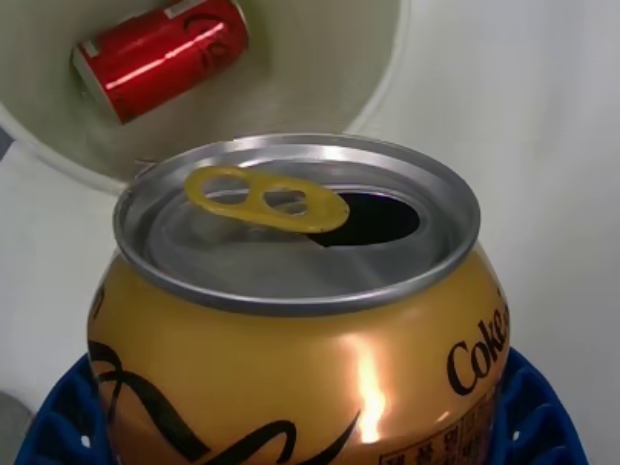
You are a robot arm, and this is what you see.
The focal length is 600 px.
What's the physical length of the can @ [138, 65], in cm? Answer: Approx. 12.4 centimeters.
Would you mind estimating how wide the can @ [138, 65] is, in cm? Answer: Approx. 6.3 centimeters.
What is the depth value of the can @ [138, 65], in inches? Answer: Approx. 16.6 inches.
